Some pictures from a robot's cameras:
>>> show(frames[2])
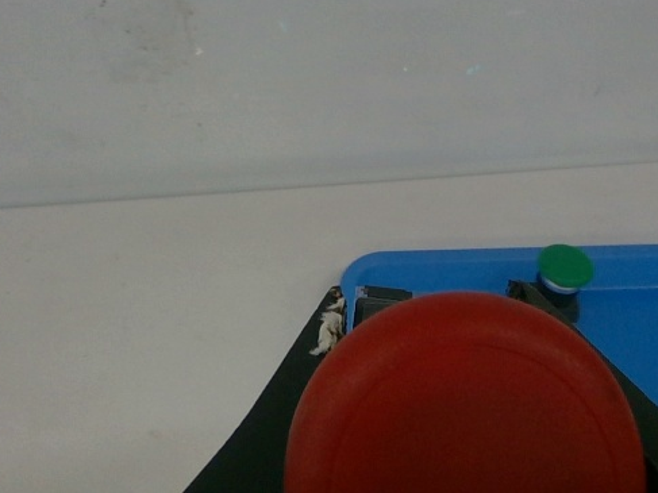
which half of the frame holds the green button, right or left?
Right.
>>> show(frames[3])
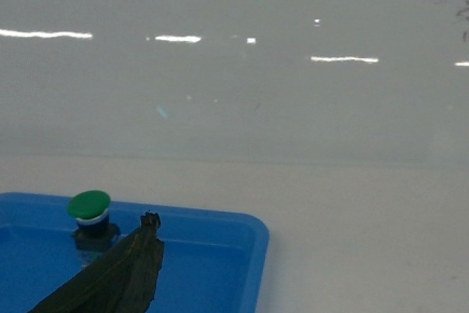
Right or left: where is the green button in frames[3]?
Left.
